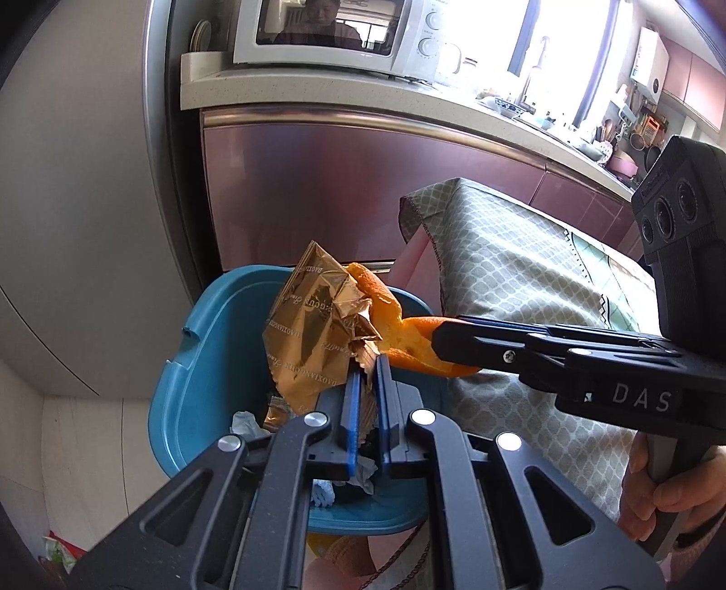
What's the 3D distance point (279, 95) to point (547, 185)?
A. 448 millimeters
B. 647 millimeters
B
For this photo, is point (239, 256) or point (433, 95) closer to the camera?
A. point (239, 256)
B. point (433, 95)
B
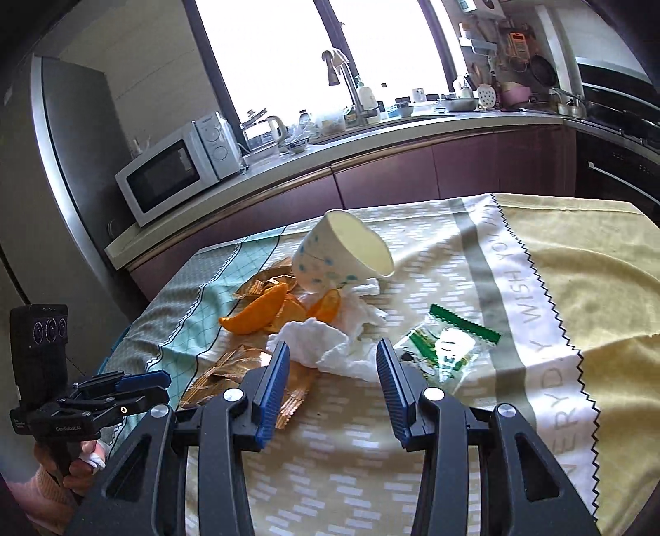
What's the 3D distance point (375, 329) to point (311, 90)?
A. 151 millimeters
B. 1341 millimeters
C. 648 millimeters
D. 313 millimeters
B
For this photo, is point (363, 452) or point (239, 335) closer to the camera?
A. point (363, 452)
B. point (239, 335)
A
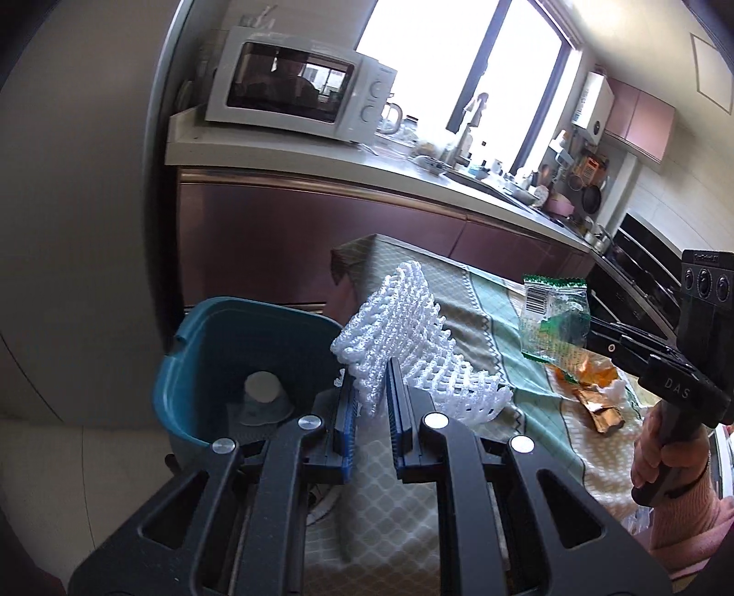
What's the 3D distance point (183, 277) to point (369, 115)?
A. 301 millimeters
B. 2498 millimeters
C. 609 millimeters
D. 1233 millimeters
C
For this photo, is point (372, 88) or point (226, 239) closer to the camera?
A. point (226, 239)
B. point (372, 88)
A
